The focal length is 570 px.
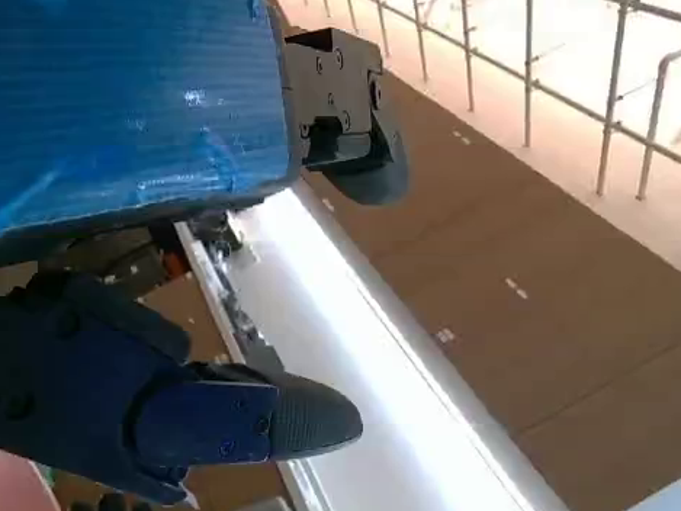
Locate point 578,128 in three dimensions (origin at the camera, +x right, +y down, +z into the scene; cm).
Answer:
(129.9, -69.1, 325.5)

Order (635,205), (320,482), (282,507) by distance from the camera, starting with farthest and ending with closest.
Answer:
(635,205) > (320,482) > (282,507)

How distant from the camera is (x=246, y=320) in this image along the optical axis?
2572mm

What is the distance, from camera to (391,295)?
7.948ft

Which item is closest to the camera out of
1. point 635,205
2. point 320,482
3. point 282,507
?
point 282,507

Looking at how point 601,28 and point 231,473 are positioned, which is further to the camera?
point 601,28

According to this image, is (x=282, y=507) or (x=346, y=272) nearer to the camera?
(x=282, y=507)

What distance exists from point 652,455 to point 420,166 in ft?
5.467

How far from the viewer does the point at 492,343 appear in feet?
6.851

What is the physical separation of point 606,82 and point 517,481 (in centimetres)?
217.4

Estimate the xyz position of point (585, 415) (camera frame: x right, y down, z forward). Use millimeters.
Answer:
(768, 505, 1813)

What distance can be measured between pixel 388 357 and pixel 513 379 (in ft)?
1.767

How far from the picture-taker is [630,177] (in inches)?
116.74

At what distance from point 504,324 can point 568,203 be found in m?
0.682

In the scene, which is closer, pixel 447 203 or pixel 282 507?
pixel 282 507

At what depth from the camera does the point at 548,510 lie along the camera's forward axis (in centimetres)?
167.1

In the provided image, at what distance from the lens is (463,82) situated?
3768 mm

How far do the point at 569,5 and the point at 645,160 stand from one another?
2.937 ft

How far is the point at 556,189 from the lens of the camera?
256.0 centimetres

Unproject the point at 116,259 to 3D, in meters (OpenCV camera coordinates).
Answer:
(-1.165, 0.019, 2.893)

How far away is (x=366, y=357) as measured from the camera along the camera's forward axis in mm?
2370

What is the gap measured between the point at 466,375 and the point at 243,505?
2.900 feet

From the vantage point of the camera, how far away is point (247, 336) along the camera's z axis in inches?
96.72
